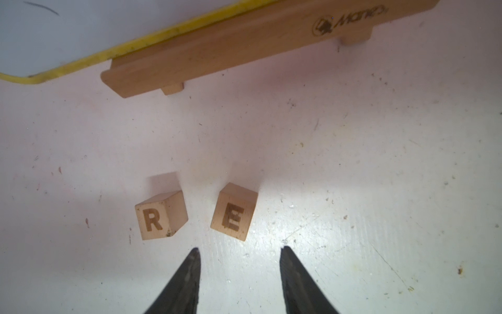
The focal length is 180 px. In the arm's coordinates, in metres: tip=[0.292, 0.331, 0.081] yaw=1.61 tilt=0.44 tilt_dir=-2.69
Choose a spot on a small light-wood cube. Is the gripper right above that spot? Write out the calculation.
Small light-wood cube: at (161, 213)
Where the gripper would land: (259, 209)
Error right in the picture ≈ -0.080 m
Error up in the picture ≈ 0.002 m
Picture right, in the arm's axes = (cos(yaw), sin(yaw)) = (cos(1.61), sin(1.61)) = (-0.039, 0.999)
Picture up, in the arm's axes = (-sin(yaw), cos(yaw)) = (-0.999, -0.039)
Move = error right · picture right + error up · picture up = -0.080 · (-0.039, 0.999) + 0.002 · (-0.999, -0.039) = (0.001, -0.080) m
Goal = tip + move = (0.292, 0.331) + (0.001, -0.080) = (0.293, 0.251) m
Distance to move = √(0.001² + (-0.080)²) = 0.080 m
Lined up (within 0.02 m)? 0.080 ≥ 0.02, so no
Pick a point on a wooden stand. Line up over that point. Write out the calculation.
Wooden stand: at (290, 24)
Where the gripper would land: (259, 209)
Error right in the picture ≈ 0.023 m
Error up in the picture ≈ 0.117 m
Picture right, in the arm's axes = (cos(yaw), sin(yaw)) = (cos(1.61), sin(1.61)) = (-0.039, 0.999)
Picture up, in the arm's axes = (-sin(yaw), cos(yaw)) = (-0.999, -0.039)
Move = error right · picture right + error up · picture up = 0.023 · (-0.039, 0.999) + 0.117 · (-0.999, -0.039) = (-0.118, 0.018) m
Goal = tip + move = (0.292, 0.331) + (-0.118, 0.018) = (0.174, 0.349) m
Distance to move = √((-0.118)² + 0.018²) = 0.119 m
Already lined up (within 0.02 m)? 0.119 ≥ 0.02, so no
